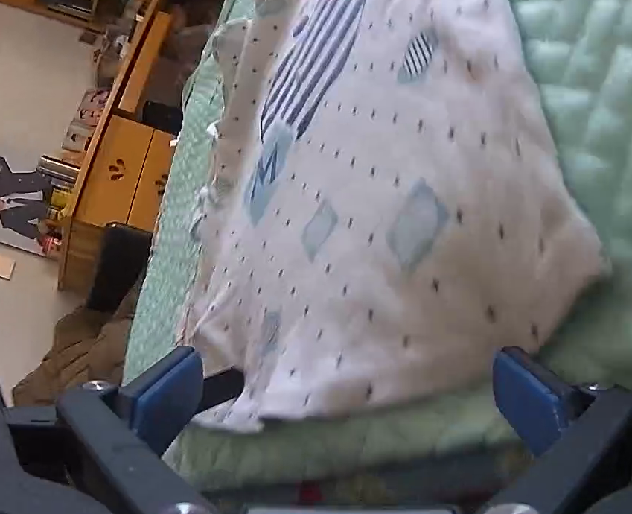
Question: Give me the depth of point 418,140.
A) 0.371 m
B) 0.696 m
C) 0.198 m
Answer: C

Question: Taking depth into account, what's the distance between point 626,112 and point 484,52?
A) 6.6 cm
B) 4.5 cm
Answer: A

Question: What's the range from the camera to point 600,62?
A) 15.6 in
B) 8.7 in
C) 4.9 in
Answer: C

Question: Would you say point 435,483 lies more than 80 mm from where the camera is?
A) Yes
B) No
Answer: A

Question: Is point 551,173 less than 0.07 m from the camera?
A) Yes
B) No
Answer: B

